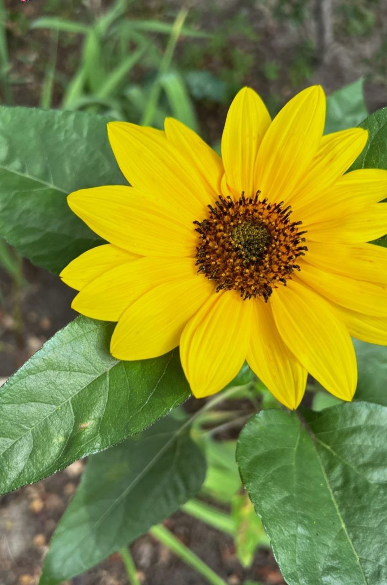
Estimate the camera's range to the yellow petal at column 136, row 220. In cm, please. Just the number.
26.5
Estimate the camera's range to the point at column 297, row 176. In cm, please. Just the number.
26.8
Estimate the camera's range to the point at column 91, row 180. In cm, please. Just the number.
28.9
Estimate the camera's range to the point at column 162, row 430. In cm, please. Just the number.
33.6
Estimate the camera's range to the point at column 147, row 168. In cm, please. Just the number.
26.3
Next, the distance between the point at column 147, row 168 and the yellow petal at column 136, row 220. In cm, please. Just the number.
1.8
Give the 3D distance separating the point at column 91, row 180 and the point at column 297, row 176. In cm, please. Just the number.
7.7
